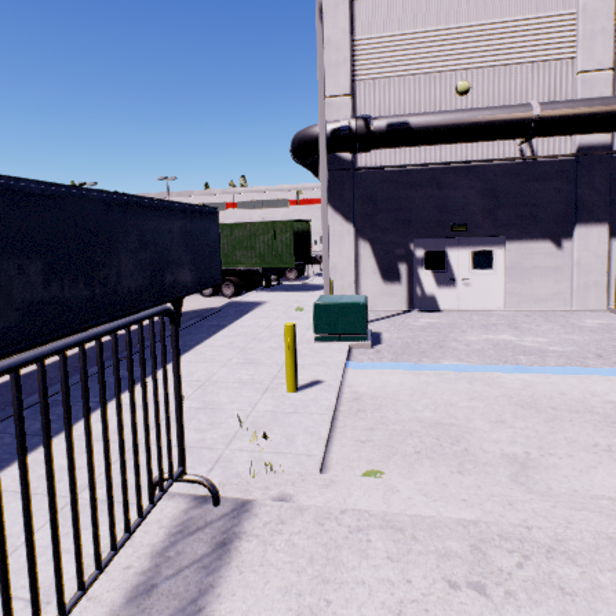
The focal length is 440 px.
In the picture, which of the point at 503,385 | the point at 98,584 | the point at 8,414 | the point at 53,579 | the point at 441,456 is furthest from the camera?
the point at 503,385

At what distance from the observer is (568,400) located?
7.49 metres

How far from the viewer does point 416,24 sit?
14302mm

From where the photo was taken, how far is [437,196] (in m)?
15.2

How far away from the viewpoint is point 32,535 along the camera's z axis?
1.23 meters

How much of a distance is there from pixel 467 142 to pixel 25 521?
1502 cm

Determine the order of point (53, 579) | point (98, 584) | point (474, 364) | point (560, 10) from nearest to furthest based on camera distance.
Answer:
point (98, 584), point (53, 579), point (474, 364), point (560, 10)

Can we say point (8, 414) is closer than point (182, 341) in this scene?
Yes

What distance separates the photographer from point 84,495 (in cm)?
479

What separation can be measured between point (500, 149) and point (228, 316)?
10.7 meters

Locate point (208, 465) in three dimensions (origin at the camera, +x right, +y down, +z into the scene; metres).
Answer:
(-1.21, 1.86, 5.39)

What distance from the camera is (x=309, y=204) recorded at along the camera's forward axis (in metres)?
71.9

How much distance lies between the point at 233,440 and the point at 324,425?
1305 millimetres

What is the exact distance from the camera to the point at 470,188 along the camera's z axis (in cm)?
1499

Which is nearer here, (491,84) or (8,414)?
(8,414)

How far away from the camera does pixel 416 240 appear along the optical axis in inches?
615

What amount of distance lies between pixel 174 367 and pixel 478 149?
15.2 meters

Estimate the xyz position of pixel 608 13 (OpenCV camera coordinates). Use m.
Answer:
(9.16, -9.07, 13.34)

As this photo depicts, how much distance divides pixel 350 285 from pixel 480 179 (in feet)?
18.5

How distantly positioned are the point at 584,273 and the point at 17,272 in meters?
15.8

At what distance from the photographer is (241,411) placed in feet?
22.9

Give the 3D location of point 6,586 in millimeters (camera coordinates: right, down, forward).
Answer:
(-781, 712, 1155)

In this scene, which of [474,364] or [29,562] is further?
[474,364]
